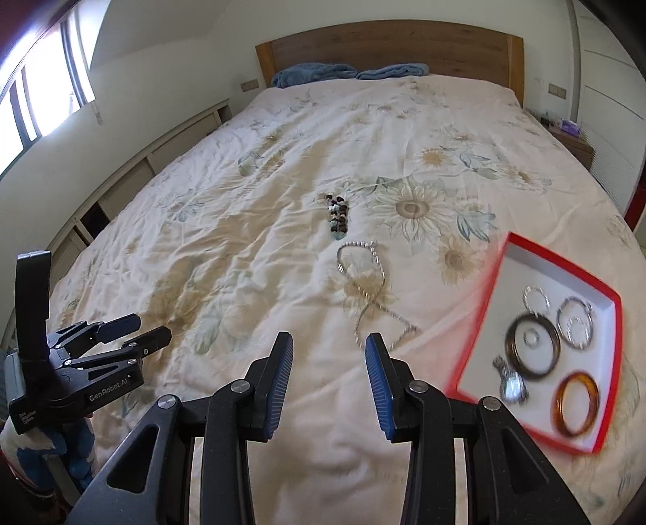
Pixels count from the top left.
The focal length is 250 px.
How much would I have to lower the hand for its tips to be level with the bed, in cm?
Approximately 11.2 cm
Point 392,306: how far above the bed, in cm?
Approximately 0.0 cm
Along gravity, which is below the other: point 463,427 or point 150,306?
Point 150,306
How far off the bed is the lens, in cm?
Approximately 23.4 cm
